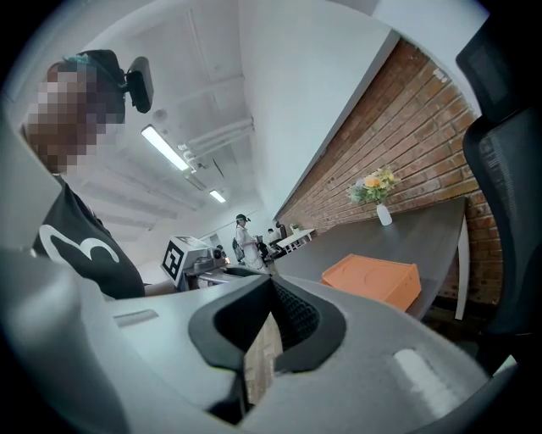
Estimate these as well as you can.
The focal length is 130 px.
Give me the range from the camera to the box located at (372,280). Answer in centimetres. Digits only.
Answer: 23.4
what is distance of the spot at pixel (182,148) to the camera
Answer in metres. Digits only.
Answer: 1.607
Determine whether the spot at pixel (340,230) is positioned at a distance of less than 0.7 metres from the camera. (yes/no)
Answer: No.
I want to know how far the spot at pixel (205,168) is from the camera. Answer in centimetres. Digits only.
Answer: 234.1
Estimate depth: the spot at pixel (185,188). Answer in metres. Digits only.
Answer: 3.471
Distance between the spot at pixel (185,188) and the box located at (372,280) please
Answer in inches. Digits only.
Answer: 174.4
